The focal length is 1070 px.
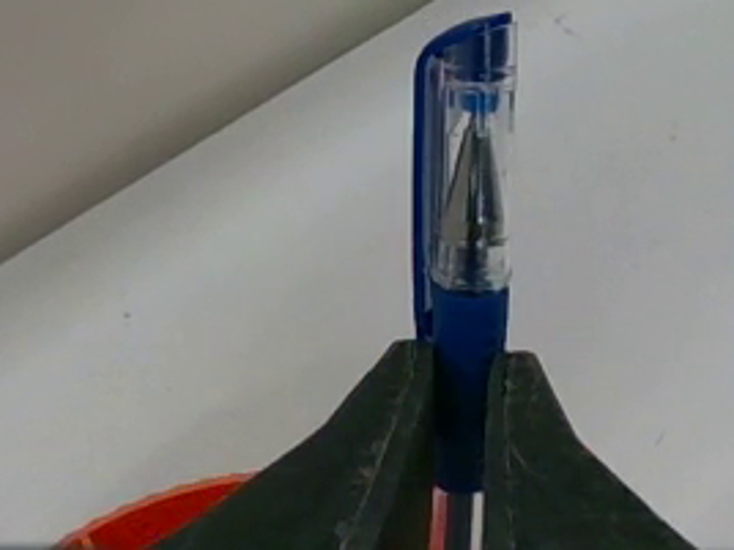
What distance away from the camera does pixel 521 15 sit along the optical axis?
40.5 cm

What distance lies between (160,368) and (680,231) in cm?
17.4

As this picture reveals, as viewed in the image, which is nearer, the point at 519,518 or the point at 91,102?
the point at 519,518

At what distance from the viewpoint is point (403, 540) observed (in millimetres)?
117

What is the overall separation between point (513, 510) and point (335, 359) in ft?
0.835

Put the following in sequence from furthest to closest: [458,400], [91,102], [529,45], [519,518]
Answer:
[529,45] → [91,102] → [458,400] → [519,518]

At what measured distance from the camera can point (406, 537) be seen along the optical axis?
120 mm

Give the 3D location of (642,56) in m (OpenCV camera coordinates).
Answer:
(0.102, -0.081, 0.384)

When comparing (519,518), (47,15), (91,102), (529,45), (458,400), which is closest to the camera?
(519,518)

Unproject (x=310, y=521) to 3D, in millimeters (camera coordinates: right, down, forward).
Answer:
(-4, 20, 88)

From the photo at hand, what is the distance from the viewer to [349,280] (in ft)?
1.172

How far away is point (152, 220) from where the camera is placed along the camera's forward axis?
0.385m

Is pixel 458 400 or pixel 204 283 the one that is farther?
pixel 204 283

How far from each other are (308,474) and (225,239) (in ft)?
0.920

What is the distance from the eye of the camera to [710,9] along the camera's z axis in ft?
1.277

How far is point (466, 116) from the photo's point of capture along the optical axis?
0.443 feet

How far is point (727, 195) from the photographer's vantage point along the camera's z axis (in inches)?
13.58

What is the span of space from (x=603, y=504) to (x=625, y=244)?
26.4cm

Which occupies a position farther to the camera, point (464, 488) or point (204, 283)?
point (204, 283)

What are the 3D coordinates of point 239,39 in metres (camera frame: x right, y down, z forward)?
(-0.044, -0.083, 0.382)

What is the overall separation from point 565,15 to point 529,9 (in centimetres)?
1.4

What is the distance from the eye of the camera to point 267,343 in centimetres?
35.0

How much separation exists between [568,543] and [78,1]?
0.293m
